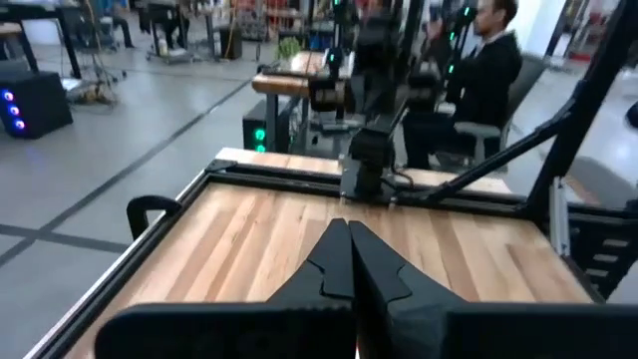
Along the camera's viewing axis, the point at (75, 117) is 3.4 meters out.
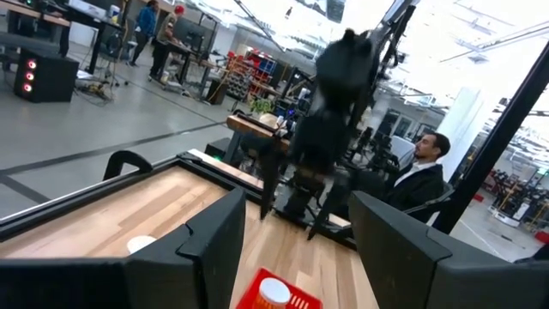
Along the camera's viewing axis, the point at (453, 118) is 4.0 meters out.
